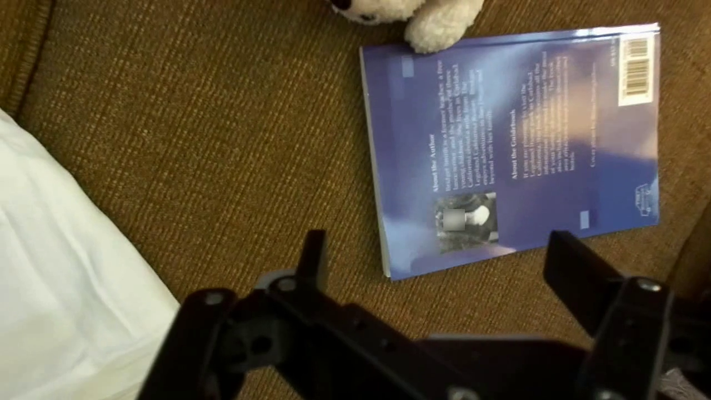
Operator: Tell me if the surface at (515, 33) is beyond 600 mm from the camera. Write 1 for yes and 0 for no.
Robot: 0
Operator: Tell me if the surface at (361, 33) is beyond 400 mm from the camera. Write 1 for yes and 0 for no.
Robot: 0
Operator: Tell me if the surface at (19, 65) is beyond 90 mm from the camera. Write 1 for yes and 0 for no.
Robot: 1
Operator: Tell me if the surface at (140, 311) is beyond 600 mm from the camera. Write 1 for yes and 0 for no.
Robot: 0
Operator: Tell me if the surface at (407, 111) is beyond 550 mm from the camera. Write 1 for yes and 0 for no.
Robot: 0
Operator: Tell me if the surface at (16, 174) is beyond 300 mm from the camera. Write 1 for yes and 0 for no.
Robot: 0
